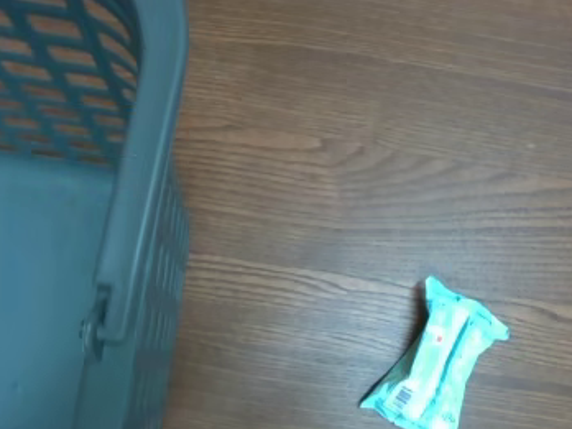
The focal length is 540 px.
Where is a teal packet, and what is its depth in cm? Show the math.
Location: (418, 393)
Edge pixels: (404, 428), (471, 300)
Apparent span = sqrt((471 - 404)^2 + (428 - 300)^2) = 144 px
Real span: about 12.2 cm
Distance from the camera = focal length * real span / apparent span = 540 * 12.2 / 144 = 45.8 cm
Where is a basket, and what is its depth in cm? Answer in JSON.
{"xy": [5, 219], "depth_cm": 44.9}
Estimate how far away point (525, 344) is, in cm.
48.5
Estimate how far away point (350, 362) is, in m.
0.47
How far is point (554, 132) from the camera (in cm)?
51.6
